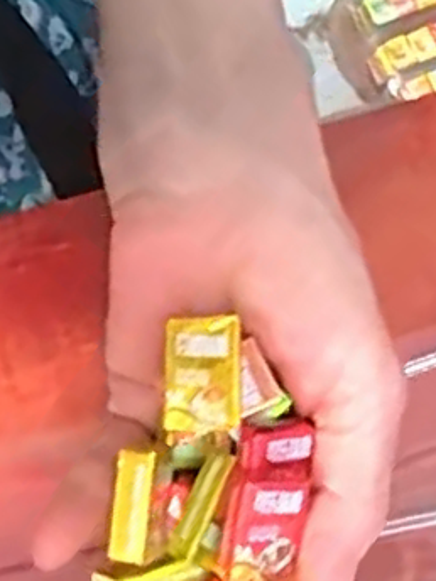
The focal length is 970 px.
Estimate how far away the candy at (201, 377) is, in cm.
21.4
